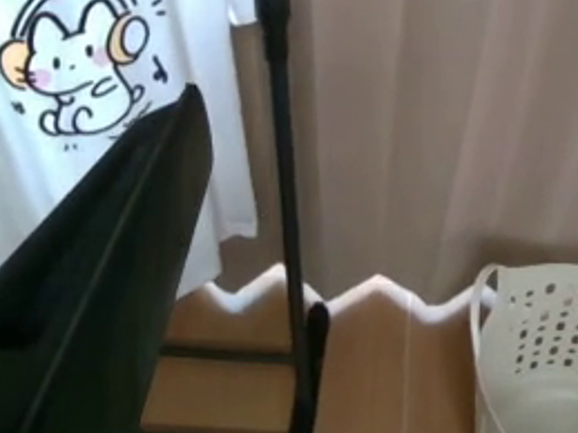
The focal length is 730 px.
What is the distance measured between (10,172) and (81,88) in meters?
0.112

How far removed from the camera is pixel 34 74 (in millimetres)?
685

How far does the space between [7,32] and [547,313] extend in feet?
2.711

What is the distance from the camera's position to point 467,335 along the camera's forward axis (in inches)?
50.48

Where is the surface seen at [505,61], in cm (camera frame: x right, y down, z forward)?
(28.4, -20.2, 89.5)

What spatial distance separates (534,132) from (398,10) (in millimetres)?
273

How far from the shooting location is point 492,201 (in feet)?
3.606

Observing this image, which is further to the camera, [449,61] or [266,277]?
[266,277]

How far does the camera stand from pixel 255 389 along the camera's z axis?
1238 mm

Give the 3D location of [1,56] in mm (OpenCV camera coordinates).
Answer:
(-244, -140, 664)

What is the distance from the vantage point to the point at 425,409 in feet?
3.915

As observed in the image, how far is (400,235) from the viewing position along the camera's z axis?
47.64 inches

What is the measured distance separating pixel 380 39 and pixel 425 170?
0.246m

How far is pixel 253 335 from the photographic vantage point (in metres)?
1.304

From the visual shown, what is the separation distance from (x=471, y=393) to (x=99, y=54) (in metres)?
0.829

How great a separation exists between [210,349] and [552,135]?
2.237 feet

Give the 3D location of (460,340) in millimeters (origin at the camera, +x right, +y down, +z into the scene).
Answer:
(313, 224, 1279)

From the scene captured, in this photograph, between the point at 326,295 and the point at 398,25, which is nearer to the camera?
the point at 398,25

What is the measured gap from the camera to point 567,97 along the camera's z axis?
0.916 metres

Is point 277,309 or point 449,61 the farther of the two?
point 277,309

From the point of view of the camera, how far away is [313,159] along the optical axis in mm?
1088
